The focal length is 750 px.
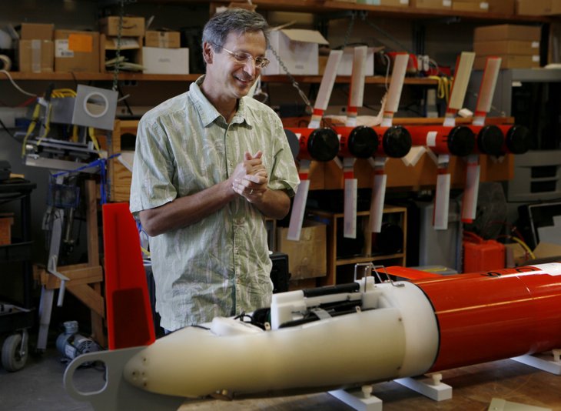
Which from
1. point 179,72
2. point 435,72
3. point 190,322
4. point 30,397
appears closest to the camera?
point 190,322

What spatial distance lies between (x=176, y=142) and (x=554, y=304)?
969mm

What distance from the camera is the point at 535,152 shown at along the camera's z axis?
496cm

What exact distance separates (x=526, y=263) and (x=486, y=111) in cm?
159

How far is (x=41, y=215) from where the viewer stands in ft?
13.7

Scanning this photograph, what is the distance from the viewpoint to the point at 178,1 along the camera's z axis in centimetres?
410

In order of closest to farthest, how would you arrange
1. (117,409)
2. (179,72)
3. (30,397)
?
(117,409) → (30,397) → (179,72)

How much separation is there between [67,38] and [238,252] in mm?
2322

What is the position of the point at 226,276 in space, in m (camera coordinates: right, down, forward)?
(-0.13, 0.17, 1.79)

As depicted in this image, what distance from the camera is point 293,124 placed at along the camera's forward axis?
3992mm

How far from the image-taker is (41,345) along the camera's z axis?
3.73m

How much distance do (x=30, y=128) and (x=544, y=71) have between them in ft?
10.5

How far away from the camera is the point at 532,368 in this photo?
1.83 meters

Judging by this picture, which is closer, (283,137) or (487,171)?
(283,137)

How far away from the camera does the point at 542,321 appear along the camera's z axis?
5.76ft

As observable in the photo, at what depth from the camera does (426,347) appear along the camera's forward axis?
5.20 feet

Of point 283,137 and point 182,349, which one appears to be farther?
point 283,137

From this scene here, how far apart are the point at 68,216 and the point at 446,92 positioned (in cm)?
252

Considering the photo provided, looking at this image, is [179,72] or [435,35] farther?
[435,35]

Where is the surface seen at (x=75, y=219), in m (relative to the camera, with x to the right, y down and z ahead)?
(-1.13, 0.08, 4.16)

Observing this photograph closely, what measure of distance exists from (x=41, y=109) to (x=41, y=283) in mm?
848

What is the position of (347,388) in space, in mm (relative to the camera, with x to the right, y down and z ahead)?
(138, 374, 1544)

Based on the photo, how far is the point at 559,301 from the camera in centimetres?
179
